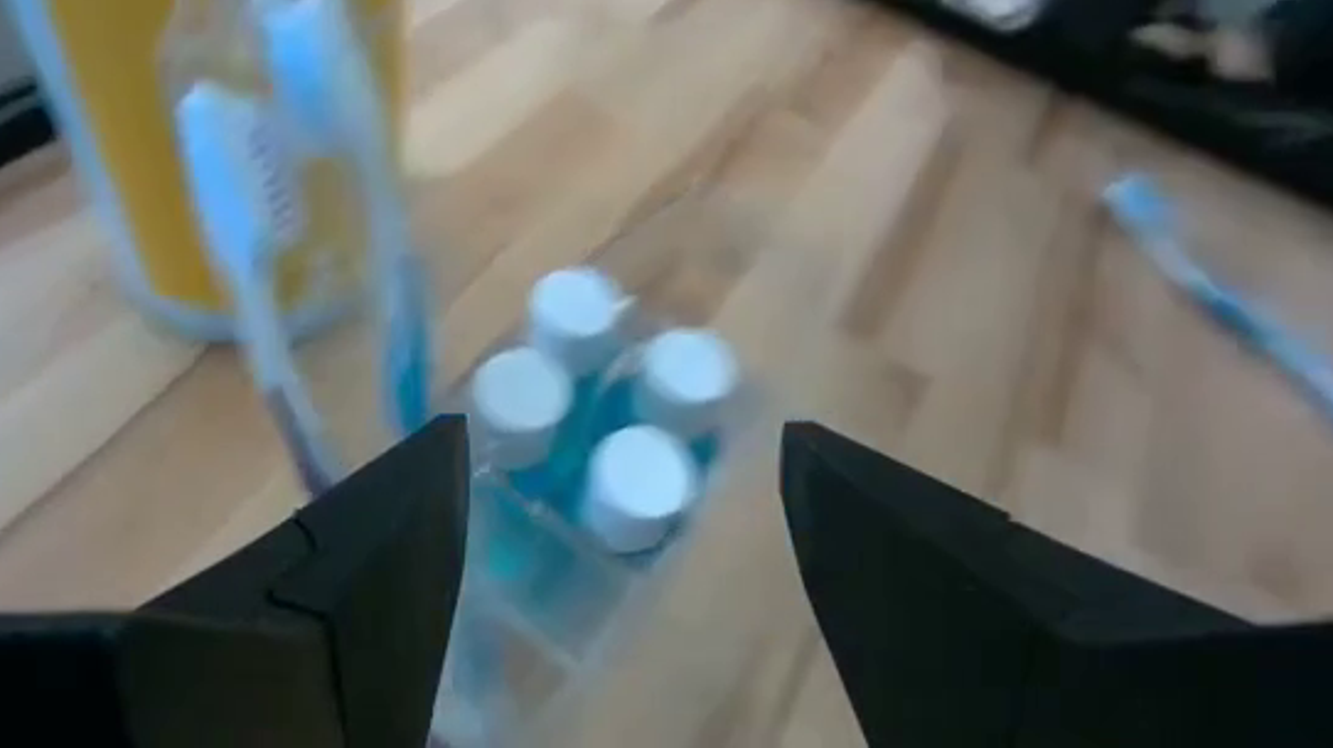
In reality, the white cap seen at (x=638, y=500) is 28 mm wide.
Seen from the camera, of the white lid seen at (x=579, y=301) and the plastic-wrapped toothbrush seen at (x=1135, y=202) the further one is the plastic-wrapped toothbrush.
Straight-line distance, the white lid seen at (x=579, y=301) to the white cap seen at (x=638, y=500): 54 mm.
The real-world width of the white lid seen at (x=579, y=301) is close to 22 mm.
